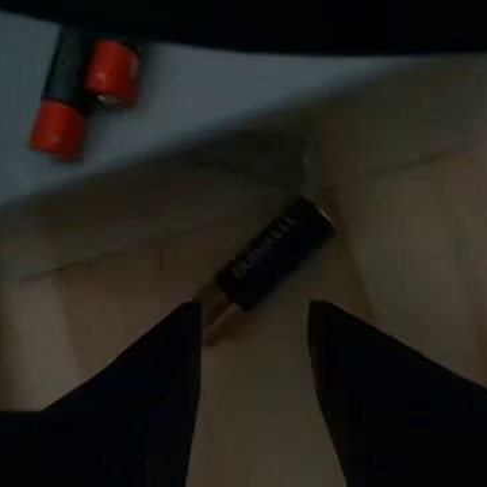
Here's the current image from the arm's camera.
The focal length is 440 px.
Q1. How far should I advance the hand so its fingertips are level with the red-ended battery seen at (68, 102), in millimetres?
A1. 46 millimetres.

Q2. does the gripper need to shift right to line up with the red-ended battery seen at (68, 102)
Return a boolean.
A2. False

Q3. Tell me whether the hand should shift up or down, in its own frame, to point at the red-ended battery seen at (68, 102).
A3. Up.

